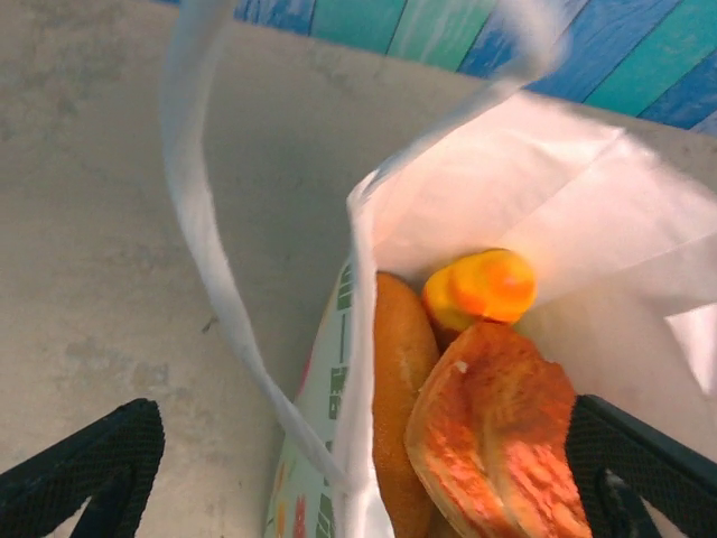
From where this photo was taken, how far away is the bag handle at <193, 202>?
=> 38.1 centimetres
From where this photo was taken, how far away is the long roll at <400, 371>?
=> 23.3 centimetres
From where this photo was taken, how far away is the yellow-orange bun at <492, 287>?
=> 24.8 centimetres
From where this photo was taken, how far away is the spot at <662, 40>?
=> 51.3 centimetres
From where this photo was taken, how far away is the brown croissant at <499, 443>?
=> 17.6 centimetres
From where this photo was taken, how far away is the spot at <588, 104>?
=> 60.2 centimetres
